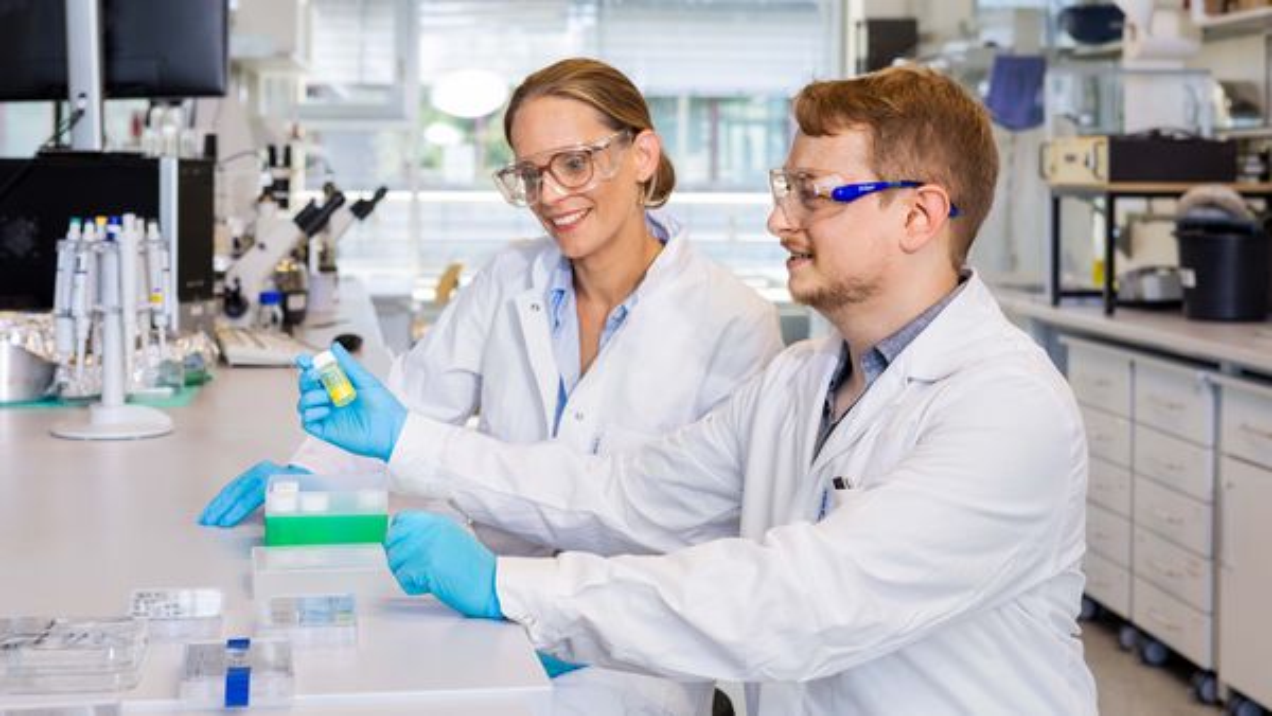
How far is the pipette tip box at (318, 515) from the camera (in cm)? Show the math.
Opposite edges: (263, 512), (389, 512)
True size ≈ 13.1 cm
Size in pixels = 389 - 263 = 126 px
Focal length ≈ 1750 px
Depth = focal length × true size / size in pixels = 1750 × 13.1 / 126 = 181.9 cm
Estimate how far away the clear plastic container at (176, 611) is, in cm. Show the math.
Opposite edges: (130, 614), (223, 614)
True size ≈ 8.5 cm
Size in pixels = 223 - 130 = 93 px
Depth = focal length × true size / size in pixels = 1750 × 8.5 / 93 = 159.9 cm
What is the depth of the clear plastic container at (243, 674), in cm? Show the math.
Opposite edges: (179, 676), (293, 671)
True size ≈ 9.1 cm
Size in pixels = √((293 - 179)² + (676 - 671)²) = 114 px
Depth = focal length × true size / size in pixels = 1750 × 9.1 / 114 = 139.7 cm
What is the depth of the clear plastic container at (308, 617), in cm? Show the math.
Opposite edges: (260, 620), (357, 620)
True size ≈ 8.8 cm
Size in pixels = 357 - 260 = 97 px
Depth = focal length × true size / size in pixels = 1750 × 8.8 / 97 = 158.8 cm
